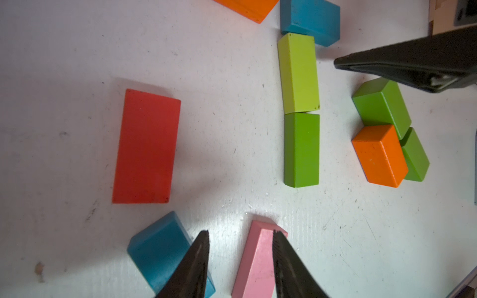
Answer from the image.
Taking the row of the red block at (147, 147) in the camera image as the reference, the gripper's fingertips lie below it.
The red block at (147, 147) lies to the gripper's left.
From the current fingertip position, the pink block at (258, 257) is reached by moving 1.5 centimetres to the right, 4.2 centimetres down and 1.6 centimetres forward.
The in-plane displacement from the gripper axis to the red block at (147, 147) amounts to 5.4 centimetres to the left and 4.3 centimetres up.
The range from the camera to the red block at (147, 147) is 9.8 centimetres.
